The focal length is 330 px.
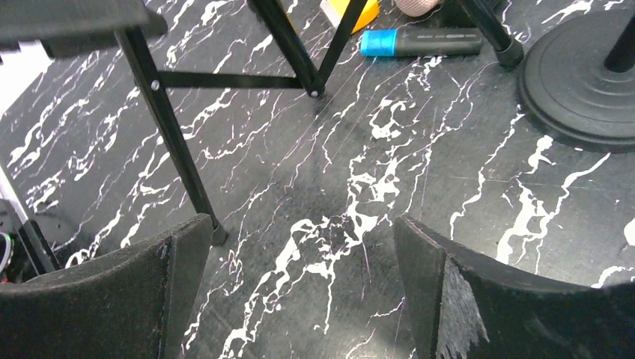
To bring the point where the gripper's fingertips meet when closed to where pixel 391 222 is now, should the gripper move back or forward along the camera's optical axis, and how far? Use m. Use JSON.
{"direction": "forward", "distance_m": 0.105}

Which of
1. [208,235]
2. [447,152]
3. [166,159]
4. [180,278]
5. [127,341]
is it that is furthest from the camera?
[166,159]

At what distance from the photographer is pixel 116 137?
1.350ft

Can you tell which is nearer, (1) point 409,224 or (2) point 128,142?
(1) point 409,224

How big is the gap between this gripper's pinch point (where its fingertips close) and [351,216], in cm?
12.3

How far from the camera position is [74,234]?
373 millimetres

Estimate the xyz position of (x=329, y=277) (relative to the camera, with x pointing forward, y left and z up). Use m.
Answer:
(0.256, -0.009, -0.075)

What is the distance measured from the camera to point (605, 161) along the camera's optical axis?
22.0cm

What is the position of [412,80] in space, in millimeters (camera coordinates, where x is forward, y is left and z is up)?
(294, -86, 93)

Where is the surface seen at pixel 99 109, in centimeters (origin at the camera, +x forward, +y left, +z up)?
(44.6, 30.4, 10.2)

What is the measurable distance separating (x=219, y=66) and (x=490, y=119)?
30.2cm

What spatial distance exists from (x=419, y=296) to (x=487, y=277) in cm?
4.4

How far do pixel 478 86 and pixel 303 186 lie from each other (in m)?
0.171

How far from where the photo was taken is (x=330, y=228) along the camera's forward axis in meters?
0.270

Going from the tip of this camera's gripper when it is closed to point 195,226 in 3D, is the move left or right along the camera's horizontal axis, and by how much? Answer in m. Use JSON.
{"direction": "left", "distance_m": 0.041}

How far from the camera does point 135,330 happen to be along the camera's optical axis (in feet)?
0.282

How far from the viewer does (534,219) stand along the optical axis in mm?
222

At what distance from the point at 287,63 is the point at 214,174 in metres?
0.145

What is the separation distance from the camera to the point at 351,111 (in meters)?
0.304

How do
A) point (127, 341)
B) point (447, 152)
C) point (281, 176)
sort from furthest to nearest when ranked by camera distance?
point (281, 176) > point (447, 152) > point (127, 341)

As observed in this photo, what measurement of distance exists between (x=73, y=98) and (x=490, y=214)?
0.568 m

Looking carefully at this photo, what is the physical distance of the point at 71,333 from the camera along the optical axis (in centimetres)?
6.4

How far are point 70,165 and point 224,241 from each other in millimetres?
280

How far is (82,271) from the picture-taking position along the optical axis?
81mm

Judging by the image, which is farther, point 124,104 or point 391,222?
point 124,104

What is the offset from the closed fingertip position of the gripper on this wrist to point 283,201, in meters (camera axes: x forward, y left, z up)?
(0.145, 0.024, 0.001)

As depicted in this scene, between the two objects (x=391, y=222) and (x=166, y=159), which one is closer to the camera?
(x=391, y=222)
